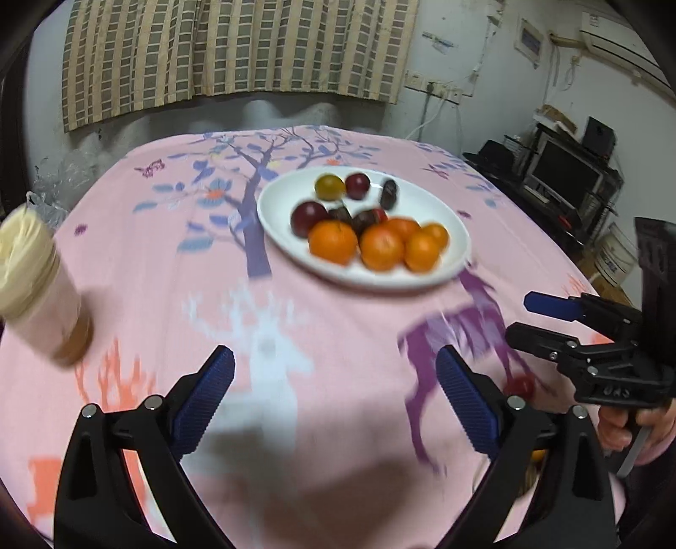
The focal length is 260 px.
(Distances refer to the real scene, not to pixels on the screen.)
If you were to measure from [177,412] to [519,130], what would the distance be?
1.821 m

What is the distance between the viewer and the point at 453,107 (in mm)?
1014

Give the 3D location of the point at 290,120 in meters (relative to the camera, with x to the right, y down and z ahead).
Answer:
(-0.184, -0.654, 0.921)

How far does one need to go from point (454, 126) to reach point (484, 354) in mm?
1328

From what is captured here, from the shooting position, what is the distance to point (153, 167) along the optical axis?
37.1cm

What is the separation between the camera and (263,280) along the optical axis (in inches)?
9.17

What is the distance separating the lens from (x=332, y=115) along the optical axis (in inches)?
37.43

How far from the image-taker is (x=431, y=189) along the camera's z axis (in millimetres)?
455

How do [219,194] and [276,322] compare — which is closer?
[276,322]

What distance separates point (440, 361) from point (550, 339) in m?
0.086

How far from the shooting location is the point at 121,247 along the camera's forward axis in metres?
0.227

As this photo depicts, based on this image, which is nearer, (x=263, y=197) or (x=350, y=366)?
(x=350, y=366)

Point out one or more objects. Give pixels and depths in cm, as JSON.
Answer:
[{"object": "pink tablecloth", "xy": [169, 262], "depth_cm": 22.7}]

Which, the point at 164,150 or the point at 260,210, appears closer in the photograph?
the point at 260,210

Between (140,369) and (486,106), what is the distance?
165.1 cm

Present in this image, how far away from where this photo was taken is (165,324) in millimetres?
180

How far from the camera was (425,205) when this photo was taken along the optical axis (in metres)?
0.358

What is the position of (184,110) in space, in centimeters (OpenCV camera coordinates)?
(-59.2, -66.3, 74.0)
